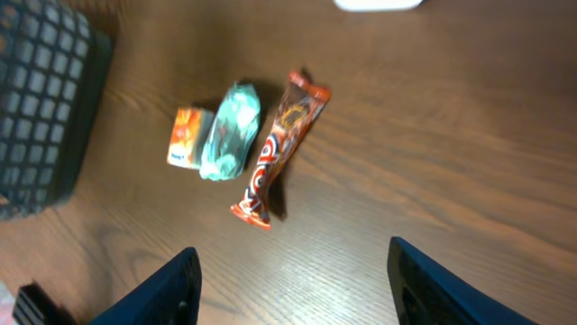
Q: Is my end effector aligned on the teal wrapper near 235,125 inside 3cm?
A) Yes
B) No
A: B
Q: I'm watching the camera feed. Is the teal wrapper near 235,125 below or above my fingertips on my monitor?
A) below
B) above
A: B
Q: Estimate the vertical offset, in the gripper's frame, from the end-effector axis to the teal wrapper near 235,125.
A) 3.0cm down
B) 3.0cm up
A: A
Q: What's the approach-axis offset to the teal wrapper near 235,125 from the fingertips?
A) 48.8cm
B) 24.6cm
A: B
